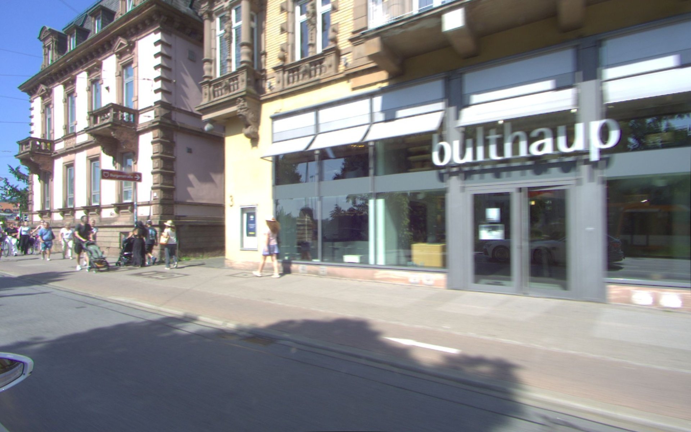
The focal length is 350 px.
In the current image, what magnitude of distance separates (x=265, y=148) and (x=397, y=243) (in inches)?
203

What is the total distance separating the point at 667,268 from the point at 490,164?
615 cm

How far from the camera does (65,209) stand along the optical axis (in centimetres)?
2008

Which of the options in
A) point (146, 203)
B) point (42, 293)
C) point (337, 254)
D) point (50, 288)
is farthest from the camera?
point (146, 203)

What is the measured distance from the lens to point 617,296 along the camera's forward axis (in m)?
6.32

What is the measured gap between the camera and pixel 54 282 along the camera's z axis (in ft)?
31.7

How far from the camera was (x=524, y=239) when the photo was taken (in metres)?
7.08

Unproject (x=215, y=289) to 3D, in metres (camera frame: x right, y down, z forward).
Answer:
(-3.05, 1.51, 8.22)

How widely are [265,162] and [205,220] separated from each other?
6.59 metres

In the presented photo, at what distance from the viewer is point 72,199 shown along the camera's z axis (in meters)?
20.4

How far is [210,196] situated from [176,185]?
5.70 ft

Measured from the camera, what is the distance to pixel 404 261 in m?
10.2

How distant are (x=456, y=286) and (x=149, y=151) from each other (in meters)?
14.0

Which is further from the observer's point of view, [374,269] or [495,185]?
[374,269]

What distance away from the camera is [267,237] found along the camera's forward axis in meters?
9.72

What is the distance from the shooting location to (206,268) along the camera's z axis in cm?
1194

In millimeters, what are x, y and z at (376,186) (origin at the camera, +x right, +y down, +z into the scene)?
(789, -881, 8949)

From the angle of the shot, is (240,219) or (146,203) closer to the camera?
(240,219)

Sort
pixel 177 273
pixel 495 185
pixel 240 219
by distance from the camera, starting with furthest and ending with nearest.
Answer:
pixel 240 219
pixel 177 273
pixel 495 185

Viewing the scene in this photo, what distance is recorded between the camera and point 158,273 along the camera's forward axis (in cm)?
1101

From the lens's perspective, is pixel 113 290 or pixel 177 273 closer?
pixel 113 290

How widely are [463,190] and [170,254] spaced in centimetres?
981

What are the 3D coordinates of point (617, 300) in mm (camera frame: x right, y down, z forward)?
(4850, 1346, 6325)
